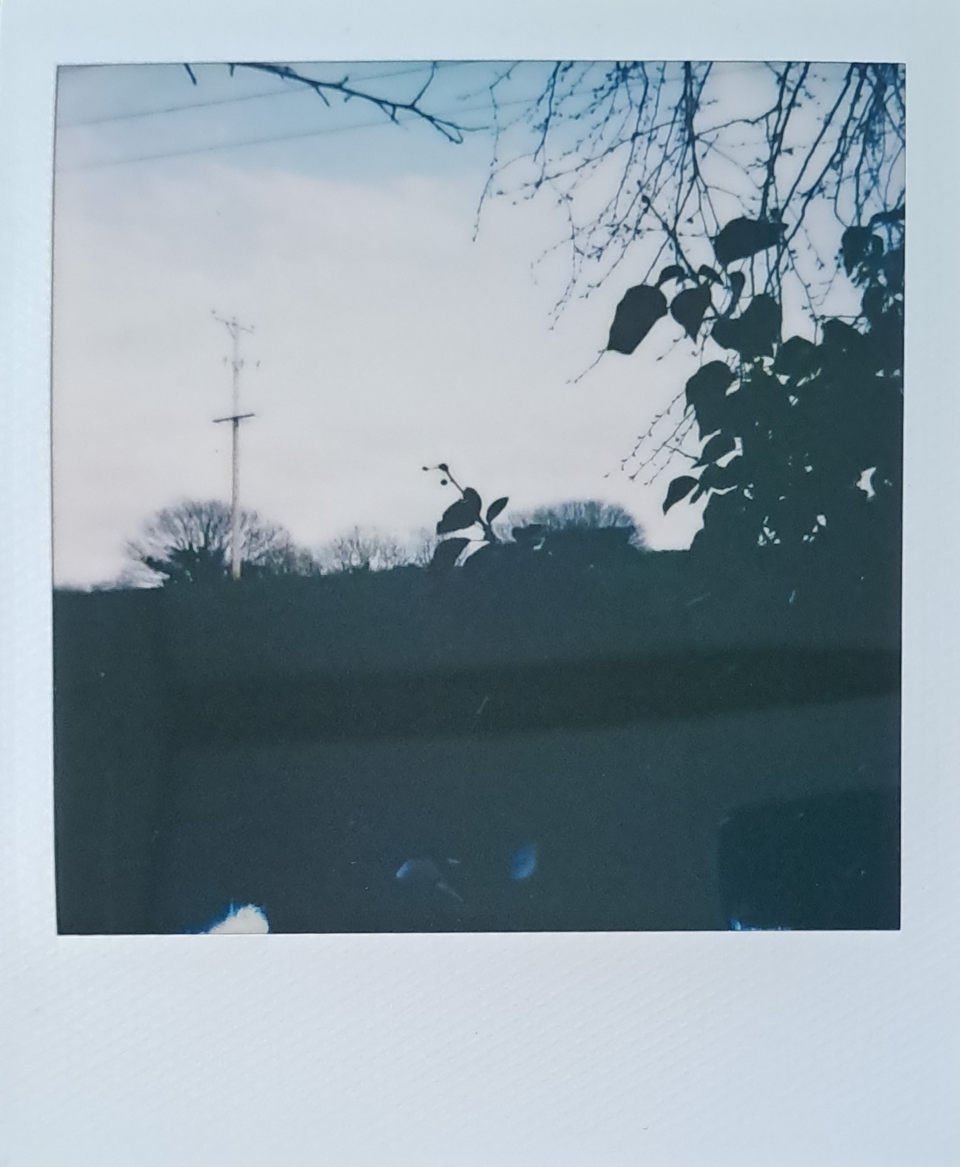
the polaroid photograph at pixel (478, 498)_width:
3 inches
